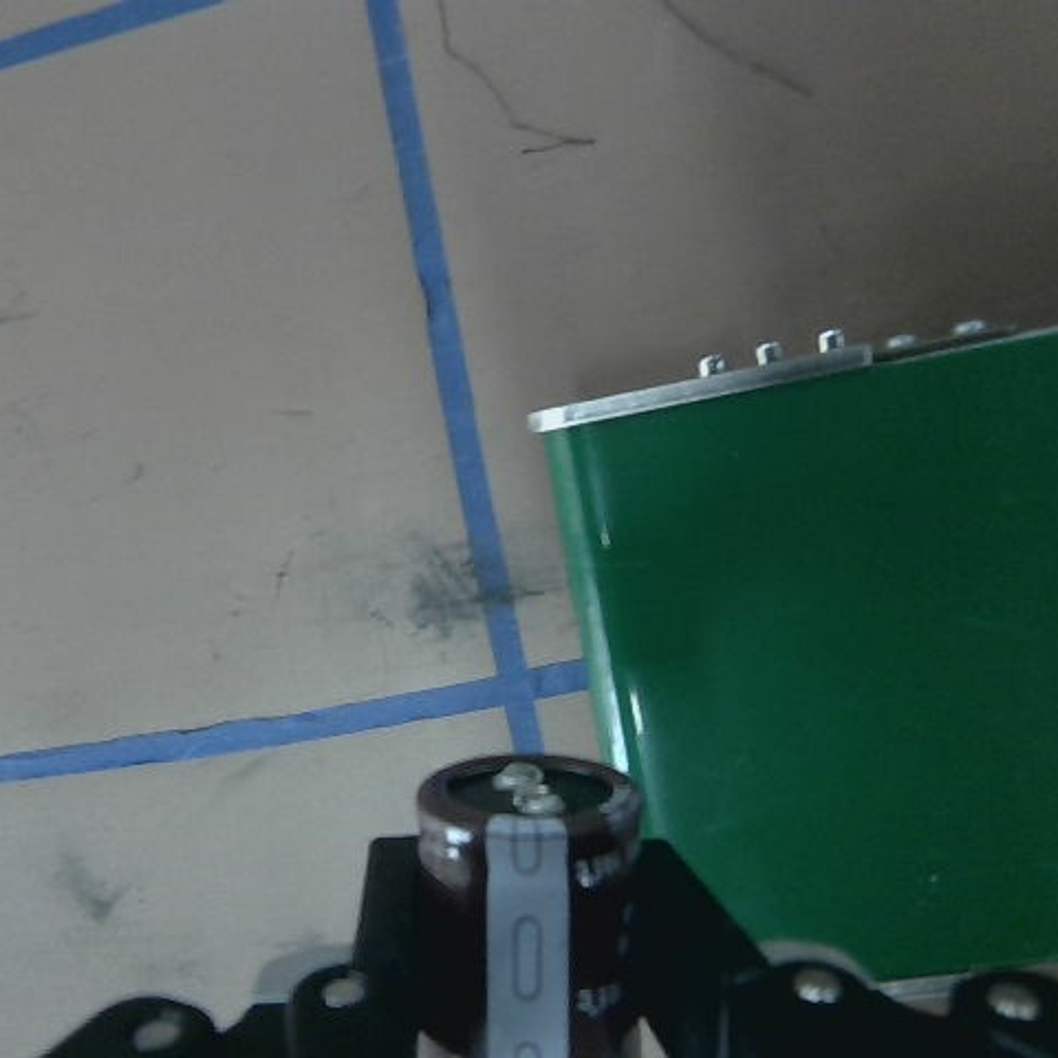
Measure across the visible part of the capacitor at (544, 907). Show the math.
Actual size ~ 2.8 cm
Endpoints: (417, 907), (631, 907)
Apparent size = 631 - 417 = 214 px
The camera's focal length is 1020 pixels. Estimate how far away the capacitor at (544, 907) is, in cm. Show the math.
Distance from the camera = focal length * actual size / apparent size = 1020 * 2.8 / 214 = 13.3 cm
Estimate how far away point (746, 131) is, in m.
0.307
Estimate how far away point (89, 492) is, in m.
0.354
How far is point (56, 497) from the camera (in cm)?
35.6
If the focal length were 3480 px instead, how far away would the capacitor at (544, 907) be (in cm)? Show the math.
Distance from the camera = focal length * actual size / apparent size = 3480 * 2.8 / 214 = 45.5 cm
